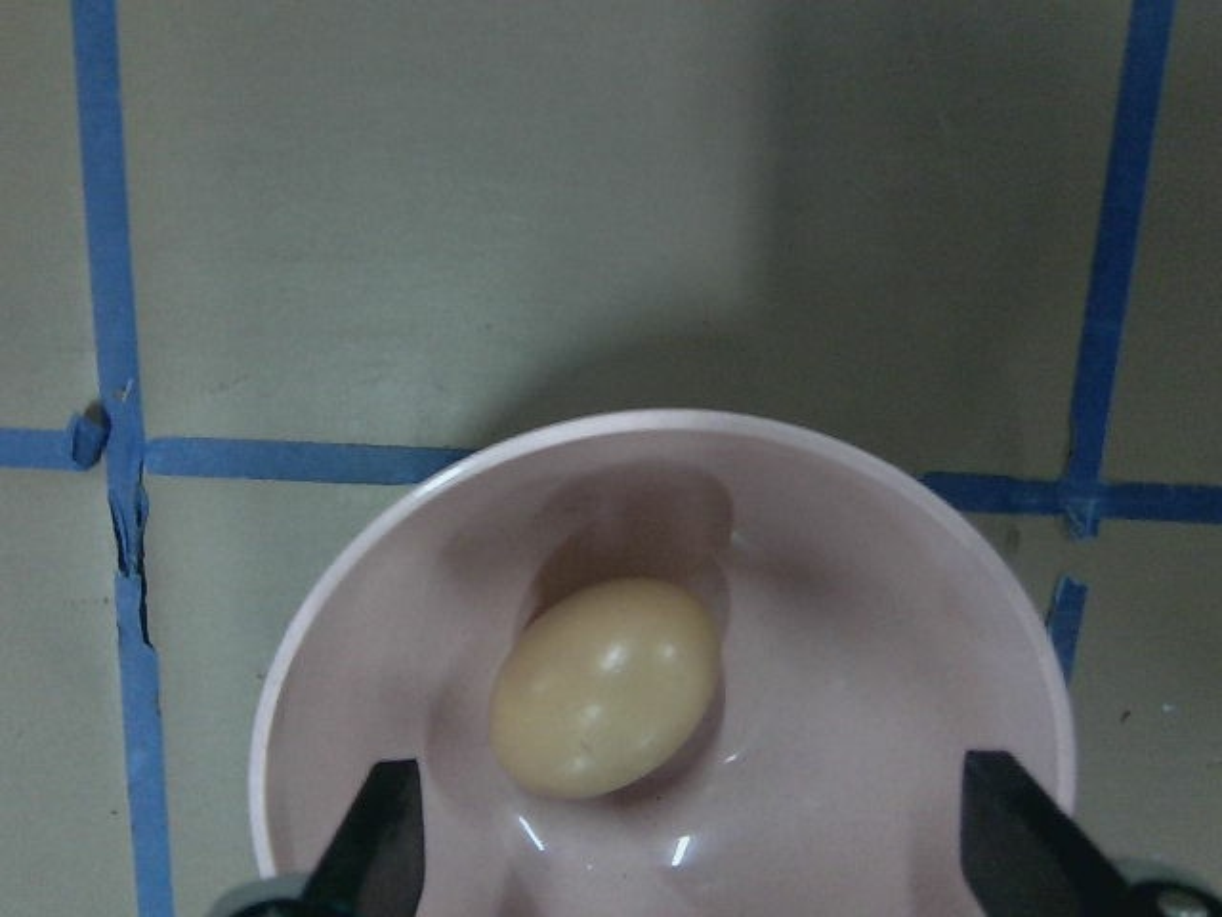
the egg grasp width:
56 mm.
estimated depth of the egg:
189 mm.
